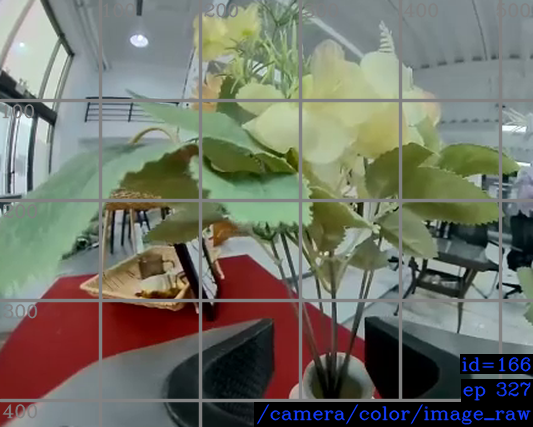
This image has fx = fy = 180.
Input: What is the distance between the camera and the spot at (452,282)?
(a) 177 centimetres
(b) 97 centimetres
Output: b
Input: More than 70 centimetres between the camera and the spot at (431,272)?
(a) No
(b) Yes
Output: b
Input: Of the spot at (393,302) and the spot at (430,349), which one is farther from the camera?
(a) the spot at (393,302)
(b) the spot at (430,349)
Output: a
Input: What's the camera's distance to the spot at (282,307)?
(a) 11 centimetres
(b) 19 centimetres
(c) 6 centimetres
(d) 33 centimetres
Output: d
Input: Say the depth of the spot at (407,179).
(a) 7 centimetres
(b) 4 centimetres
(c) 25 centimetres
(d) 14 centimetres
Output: a
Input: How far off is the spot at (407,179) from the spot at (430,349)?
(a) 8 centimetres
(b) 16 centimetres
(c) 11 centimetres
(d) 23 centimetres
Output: a
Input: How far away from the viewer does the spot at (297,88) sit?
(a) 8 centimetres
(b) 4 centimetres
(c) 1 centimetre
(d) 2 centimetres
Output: a
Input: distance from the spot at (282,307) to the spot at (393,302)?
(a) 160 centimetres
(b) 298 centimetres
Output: a
